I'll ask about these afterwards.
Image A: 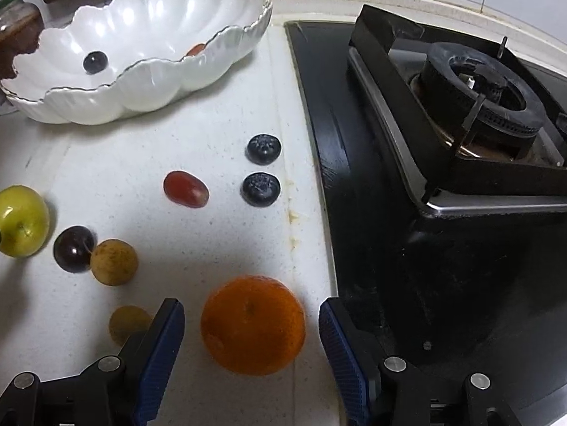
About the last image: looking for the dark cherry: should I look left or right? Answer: left
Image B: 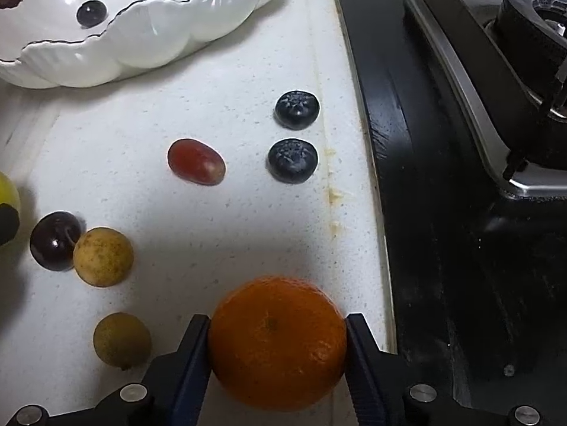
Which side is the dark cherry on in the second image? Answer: left
